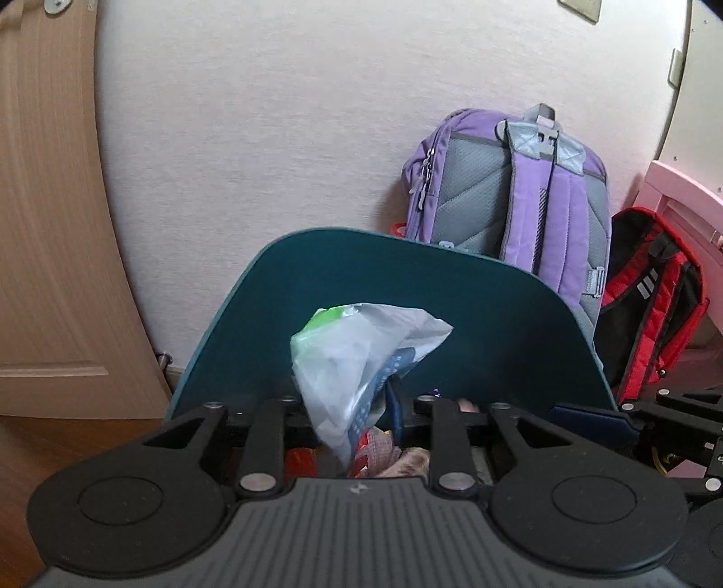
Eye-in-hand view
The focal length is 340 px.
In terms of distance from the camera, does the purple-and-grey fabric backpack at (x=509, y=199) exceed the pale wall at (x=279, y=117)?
nope
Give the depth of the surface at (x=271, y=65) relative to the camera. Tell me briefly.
I'd say 0.363 meters.
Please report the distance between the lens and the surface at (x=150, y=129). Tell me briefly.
Around 0.396 meters.
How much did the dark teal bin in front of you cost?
I can't tell what the bin cost from this photo.
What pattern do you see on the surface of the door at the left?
The door has a light brown wood-grain pattern.
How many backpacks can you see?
I can see two backpacks.
